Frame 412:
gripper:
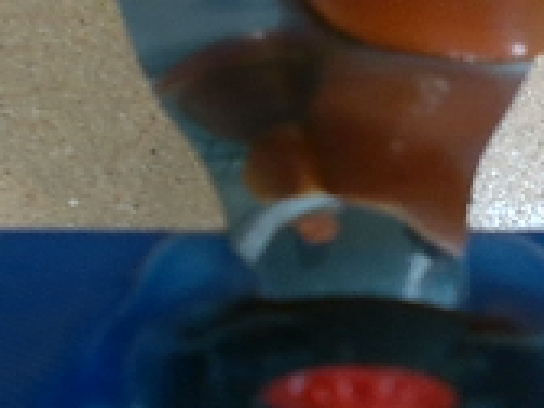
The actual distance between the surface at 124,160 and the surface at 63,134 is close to 2.0cm.
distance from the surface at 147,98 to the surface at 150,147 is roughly 1.4cm
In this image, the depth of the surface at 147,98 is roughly 28.4cm.
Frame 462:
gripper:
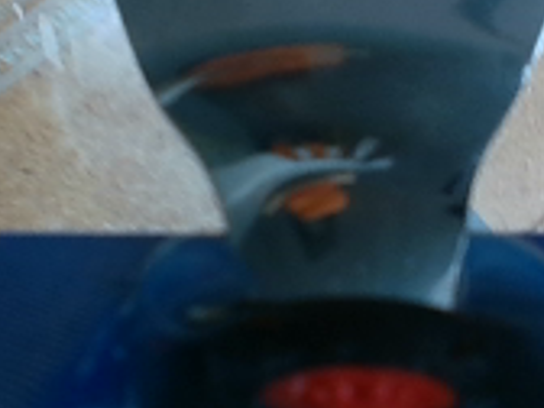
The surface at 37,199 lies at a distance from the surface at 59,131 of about 2.5cm.
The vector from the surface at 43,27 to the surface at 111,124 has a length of 6.5cm.
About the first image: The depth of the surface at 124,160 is 28.2cm.
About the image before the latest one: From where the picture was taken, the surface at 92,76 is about 28.6cm away.
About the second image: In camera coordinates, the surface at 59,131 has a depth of 34.1cm.
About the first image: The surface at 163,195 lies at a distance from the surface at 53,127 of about 3.8cm.
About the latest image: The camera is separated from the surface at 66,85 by 34.3cm.
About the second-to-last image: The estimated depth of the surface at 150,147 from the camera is 28.3cm.
